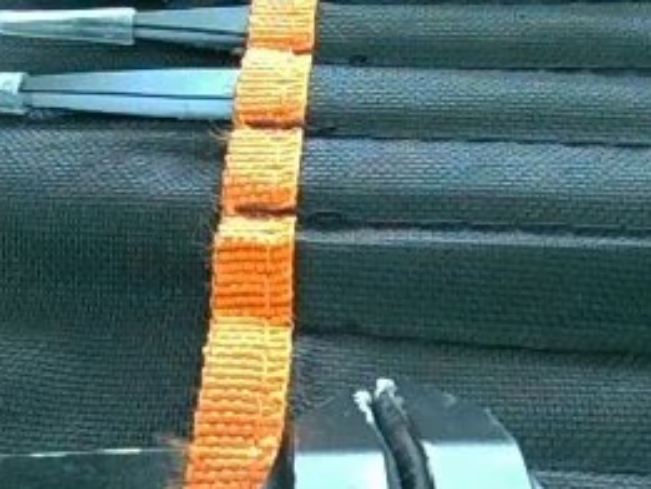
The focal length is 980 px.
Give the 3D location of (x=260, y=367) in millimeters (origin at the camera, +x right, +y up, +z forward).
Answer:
(-8, -15, 114)

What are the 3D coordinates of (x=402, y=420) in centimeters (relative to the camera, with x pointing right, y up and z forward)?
(0.7, -1.6, 8.9)

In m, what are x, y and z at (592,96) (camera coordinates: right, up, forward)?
(0.039, 0.021, 0.147)

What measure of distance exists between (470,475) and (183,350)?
0.173ft

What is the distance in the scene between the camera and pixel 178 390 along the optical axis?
0.380 ft

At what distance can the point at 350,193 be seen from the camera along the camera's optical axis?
5.11 inches

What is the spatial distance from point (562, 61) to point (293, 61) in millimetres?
42

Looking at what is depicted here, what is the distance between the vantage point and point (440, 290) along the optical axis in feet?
0.399

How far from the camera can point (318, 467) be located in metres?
0.079

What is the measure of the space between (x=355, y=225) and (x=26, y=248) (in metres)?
0.043

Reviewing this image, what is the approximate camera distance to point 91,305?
125 mm

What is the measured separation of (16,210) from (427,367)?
5.8 cm

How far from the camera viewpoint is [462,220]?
4.98 inches

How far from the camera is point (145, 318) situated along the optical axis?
0.406ft

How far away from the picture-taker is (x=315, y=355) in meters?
0.117

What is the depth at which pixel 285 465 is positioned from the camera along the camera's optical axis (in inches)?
3.35
